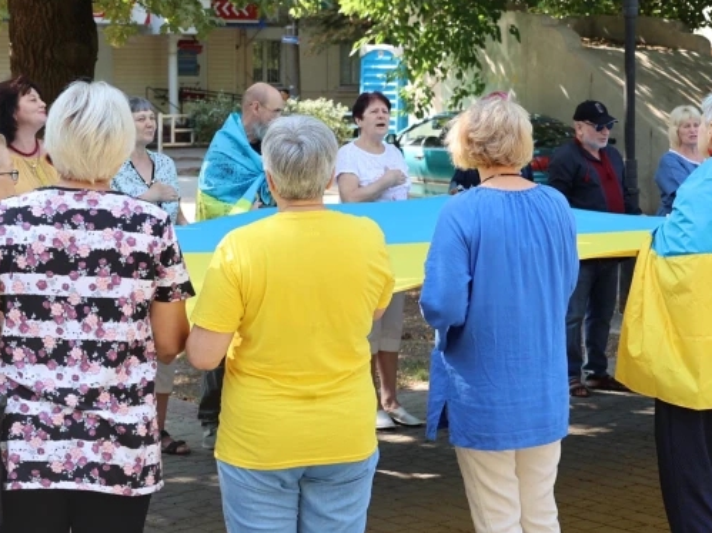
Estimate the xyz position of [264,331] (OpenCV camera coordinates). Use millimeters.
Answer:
(-247, 177, 4226)

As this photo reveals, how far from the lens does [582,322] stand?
1018 centimetres

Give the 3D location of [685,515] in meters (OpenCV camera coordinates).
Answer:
(1.19, 0.90, 5.42)

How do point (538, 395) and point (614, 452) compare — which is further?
point (614, 452)

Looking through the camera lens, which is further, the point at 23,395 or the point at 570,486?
the point at 570,486

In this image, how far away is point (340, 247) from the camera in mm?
4248

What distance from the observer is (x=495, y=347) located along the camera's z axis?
15.7 ft

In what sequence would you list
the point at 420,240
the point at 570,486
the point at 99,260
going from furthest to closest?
the point at 570,486 → the point at 420,240 → the point at 99,260

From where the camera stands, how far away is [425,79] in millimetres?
20106

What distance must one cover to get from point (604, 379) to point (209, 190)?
3.26 metres

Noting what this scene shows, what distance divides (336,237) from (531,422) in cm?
100

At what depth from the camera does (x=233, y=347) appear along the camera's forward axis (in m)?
4.32

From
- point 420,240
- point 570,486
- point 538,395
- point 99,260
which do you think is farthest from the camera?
point 570,486

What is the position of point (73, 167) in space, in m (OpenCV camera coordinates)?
(-0.73, -0.26, 4.05)

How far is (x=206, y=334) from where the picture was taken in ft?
13.8

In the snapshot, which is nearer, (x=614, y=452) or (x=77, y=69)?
(x=614, y=452)

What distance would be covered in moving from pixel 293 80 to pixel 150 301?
37680 millimetres

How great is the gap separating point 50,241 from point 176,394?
6112 mm

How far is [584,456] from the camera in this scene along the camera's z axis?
8198mm

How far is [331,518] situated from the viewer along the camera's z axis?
173 inches

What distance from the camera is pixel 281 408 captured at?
4256 millimetres

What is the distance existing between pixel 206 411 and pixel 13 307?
394 cm

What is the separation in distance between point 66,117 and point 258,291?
0.68m
